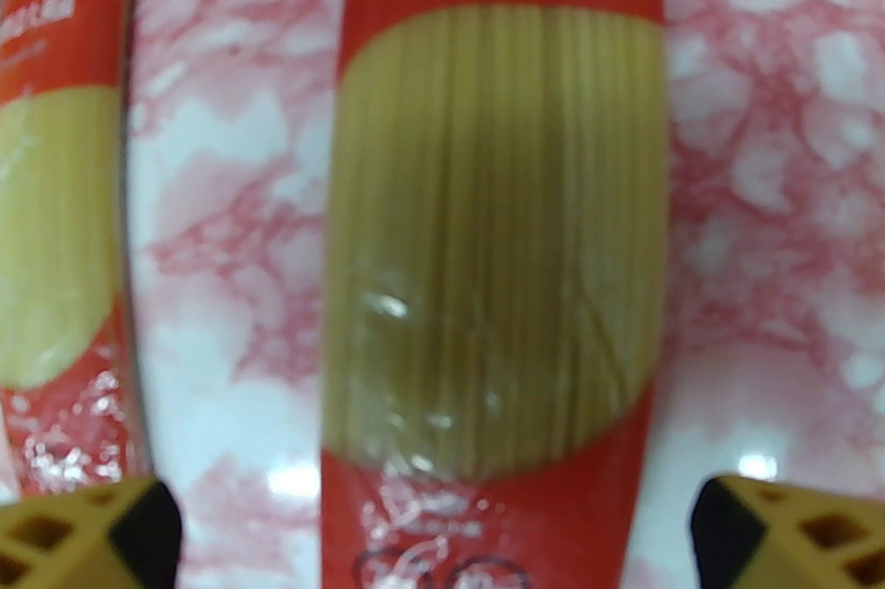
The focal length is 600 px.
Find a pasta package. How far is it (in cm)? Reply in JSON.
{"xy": [497, 235], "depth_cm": 13.3}
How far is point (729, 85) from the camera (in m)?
0.141
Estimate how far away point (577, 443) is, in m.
0.130
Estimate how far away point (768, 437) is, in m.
0.136
